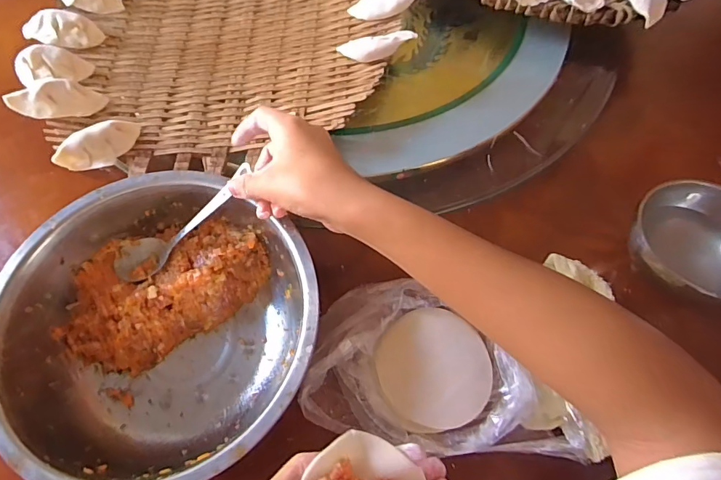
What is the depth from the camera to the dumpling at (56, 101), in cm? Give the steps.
Opposite edges: (4, 103), (107, 97)
Actual span across the line of sight ≈ 9.8 cm
Apparent span = √((107 - 4)² + (103 - 97)²) = 103 px
Focal length ≈ 440 px
Distance from the camera = focal length · actual span / apparent span = 440 · 9.8 / 103 = 41.9 cm
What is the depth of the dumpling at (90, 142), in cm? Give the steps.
Opposite edges: (51, 156), (140, 134)
Actual span across the line of sight ≈ 8.2 cm
Apparent span = √((140 - 51)² + (156 - 134)²) = 92 px
Distance from the camera = focal length · actual span / apparent span = 440 · 8.2 / 92 = 39.2 cm
